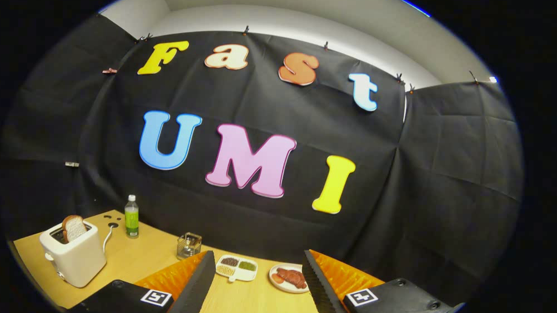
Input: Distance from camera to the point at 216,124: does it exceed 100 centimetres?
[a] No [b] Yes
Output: a
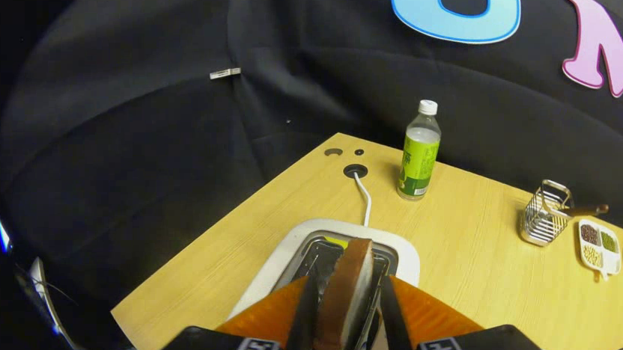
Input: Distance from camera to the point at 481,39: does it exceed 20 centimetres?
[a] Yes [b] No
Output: a
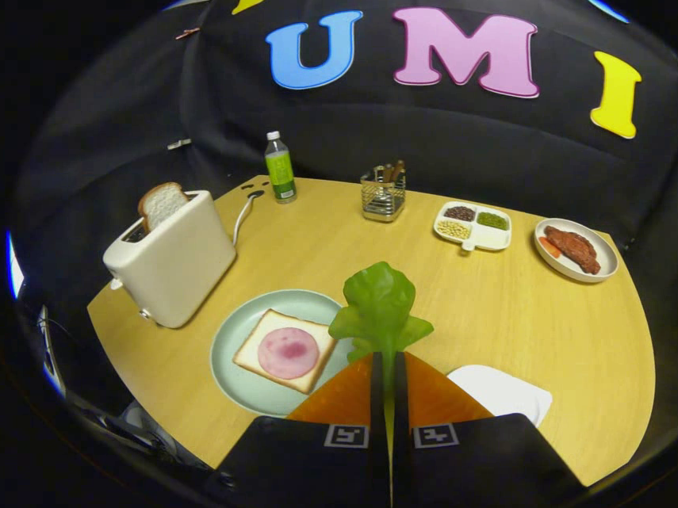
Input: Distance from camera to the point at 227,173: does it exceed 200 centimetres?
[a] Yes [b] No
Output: b
